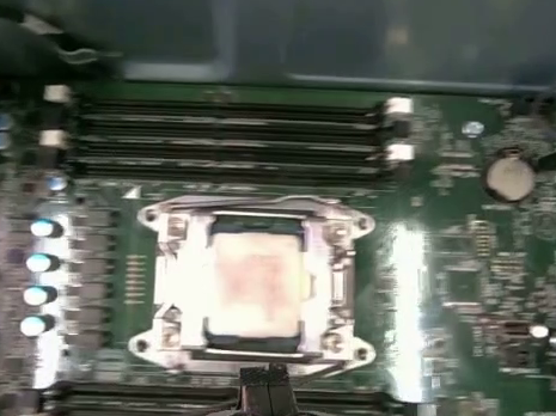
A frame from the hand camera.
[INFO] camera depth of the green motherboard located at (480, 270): 21.8 cm
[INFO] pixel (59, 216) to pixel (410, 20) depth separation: 3.3 cm
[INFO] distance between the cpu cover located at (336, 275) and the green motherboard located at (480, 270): 6.6 cm
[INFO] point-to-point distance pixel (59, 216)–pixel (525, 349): 21.2 cm
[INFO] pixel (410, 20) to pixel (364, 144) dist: 6.2 cm
